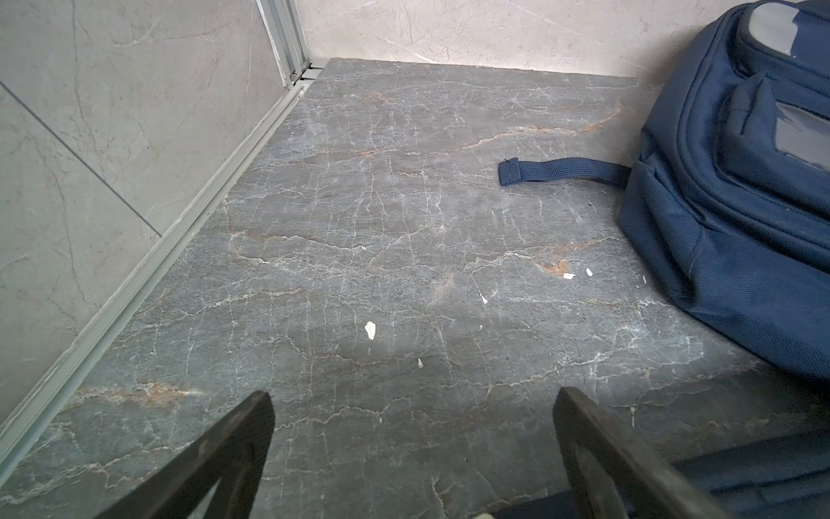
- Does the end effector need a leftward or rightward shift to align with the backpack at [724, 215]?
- right
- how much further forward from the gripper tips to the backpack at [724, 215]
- 83 mm
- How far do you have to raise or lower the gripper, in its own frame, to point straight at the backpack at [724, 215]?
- 34 mm up
